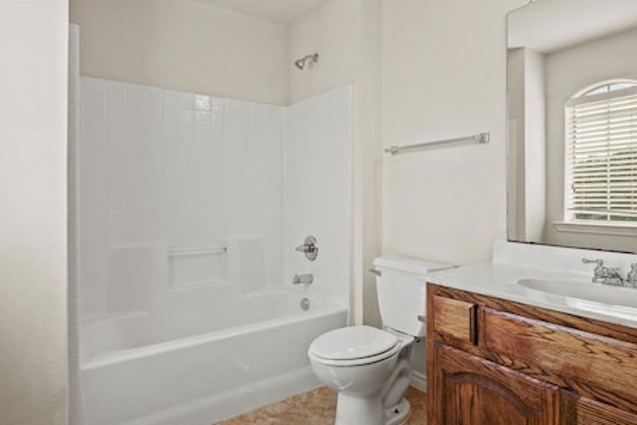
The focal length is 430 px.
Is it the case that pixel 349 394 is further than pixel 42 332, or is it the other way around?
pixel 349 394

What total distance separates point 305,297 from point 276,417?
87 cm

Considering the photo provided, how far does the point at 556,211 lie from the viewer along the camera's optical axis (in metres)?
1.77

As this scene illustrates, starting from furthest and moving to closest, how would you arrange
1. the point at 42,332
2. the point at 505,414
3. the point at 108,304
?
the point at 108,304 → the point at 42,332 → the point at 505,414

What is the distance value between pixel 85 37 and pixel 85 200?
3.10ft

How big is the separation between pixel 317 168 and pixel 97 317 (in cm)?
159

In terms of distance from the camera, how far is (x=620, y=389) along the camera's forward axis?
111cm

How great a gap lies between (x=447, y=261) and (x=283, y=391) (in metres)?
1.11

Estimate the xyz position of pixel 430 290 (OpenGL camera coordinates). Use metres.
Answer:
(0.43, -0.29, -1.64)

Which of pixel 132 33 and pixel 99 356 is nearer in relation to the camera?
pixel 99 356

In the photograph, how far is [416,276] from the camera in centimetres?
213

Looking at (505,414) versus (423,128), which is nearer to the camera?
(505,414)

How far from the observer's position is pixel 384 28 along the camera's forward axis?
2573 millimetres

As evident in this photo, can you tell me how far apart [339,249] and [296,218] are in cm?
55

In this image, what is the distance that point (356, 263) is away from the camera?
2.61 m

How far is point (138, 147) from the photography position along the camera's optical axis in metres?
2.63

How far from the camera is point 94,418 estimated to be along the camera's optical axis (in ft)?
6.02

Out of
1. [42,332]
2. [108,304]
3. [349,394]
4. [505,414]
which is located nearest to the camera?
[505,414]

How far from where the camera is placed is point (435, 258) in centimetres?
230

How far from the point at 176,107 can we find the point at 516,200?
2077 mm

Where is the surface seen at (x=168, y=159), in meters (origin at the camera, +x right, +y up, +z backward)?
(-0.95, 0.34, -2.74)

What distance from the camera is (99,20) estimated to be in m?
2.51

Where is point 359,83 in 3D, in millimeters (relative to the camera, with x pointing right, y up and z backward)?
(244, 767, -2538)
